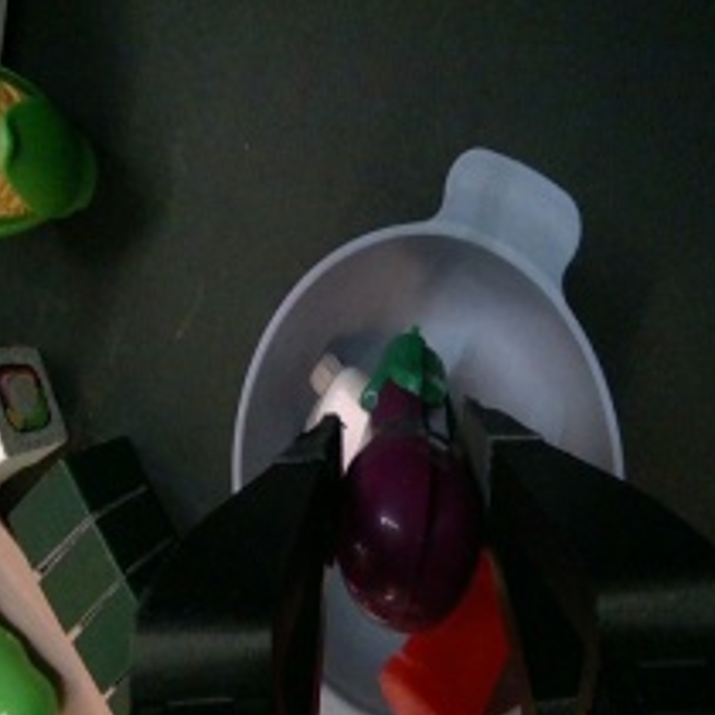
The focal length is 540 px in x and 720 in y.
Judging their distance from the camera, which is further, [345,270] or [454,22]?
[454,22]

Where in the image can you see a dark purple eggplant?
(410, 522)

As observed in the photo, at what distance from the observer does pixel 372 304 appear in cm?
18.2

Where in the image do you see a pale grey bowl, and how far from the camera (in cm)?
(512, 318), 17.5 cm

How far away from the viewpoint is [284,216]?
0.210 meters

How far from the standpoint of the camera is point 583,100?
178mm

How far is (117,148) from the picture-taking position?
0.230m

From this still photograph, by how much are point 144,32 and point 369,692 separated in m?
0.210

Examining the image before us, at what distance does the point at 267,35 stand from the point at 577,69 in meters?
0.115

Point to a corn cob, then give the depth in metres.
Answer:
[8,148], 0.183 metres

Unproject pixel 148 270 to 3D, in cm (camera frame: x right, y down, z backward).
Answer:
(-8.8, -2.7, -22.9)

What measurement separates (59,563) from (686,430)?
0.757 ft

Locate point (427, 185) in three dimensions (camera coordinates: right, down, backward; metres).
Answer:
(0.025, -0.047, -0.194)

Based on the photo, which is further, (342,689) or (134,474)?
(134,474)

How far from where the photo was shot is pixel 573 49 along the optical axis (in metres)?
0.178

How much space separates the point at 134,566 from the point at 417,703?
0.134 m

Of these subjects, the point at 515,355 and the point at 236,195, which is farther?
the point at 236,195

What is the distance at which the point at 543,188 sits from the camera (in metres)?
0.143

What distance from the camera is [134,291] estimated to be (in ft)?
0.759

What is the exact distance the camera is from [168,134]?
22.3 centimetres
